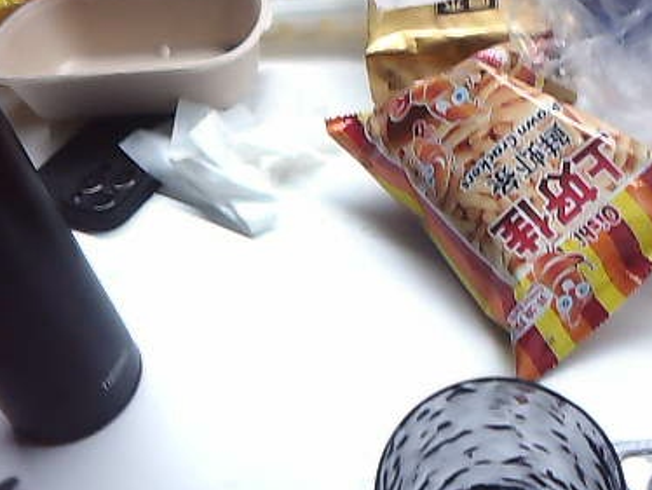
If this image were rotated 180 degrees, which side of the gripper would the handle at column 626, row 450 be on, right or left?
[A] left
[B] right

[A]

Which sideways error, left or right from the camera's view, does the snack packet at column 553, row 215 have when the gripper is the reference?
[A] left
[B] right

[B]

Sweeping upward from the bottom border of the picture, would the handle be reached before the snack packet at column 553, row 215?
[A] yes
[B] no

[A]

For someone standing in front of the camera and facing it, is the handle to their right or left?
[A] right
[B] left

[B]

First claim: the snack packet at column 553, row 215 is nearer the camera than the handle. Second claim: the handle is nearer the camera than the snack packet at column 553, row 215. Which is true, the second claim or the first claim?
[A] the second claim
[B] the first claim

[A]

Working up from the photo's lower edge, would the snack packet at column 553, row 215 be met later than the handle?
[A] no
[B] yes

[B]

